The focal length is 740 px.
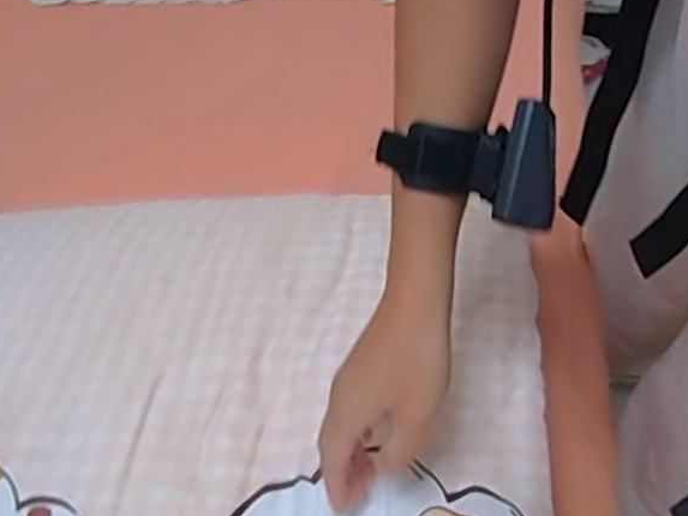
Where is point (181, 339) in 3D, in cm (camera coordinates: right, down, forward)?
(-12.7, 6.3, 59.8)

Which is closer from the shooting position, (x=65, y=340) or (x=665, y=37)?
(x=665, y=37)

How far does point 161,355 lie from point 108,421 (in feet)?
0.20

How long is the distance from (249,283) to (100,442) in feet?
0.54

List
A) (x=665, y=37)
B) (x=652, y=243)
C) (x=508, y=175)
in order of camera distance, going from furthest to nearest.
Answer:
(x=652, y=243) → (x=665, y=37) → (x=508, y=175)

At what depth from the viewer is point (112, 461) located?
0.54 meters

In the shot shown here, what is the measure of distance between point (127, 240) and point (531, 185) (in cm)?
41.2

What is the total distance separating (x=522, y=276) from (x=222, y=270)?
253 millimetres

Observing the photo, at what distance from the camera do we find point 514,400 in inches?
20.94

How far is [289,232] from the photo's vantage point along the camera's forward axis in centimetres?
67.6

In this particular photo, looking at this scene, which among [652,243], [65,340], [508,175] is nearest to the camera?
[508,175]

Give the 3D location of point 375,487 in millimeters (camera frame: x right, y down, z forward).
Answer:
(21, 148, 494)

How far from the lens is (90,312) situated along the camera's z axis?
629 mm

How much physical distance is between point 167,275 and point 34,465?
18.2 centimetres

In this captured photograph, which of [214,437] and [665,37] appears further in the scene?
[214,437]

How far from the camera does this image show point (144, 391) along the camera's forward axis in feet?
1.87

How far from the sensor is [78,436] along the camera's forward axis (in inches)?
21.64

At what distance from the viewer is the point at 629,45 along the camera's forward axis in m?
0.52

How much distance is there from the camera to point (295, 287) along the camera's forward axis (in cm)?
61.7

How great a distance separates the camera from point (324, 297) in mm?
609

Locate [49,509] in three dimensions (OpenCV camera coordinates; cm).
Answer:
(-19.3, 16.5, 51.4)

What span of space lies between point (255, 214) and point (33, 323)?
0.21 metres

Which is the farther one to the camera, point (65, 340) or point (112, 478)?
point (65, 340)
